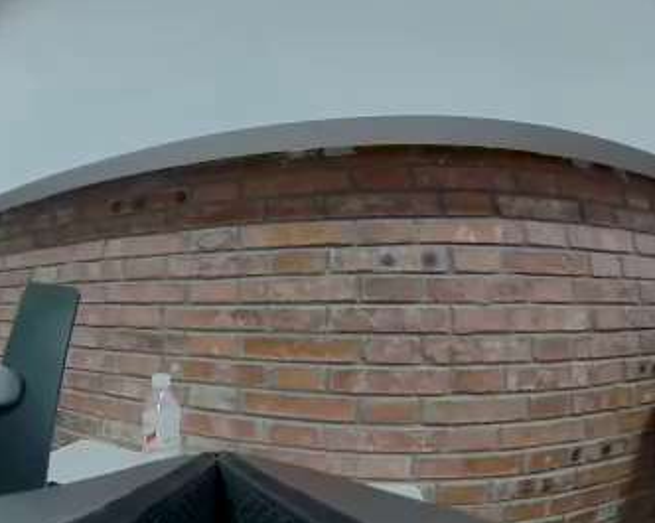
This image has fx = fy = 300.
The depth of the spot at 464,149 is 68.7 cm.
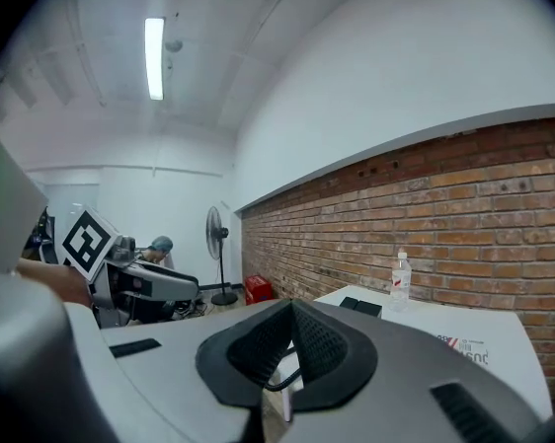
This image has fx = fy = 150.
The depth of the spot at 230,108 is 223.6 cm.
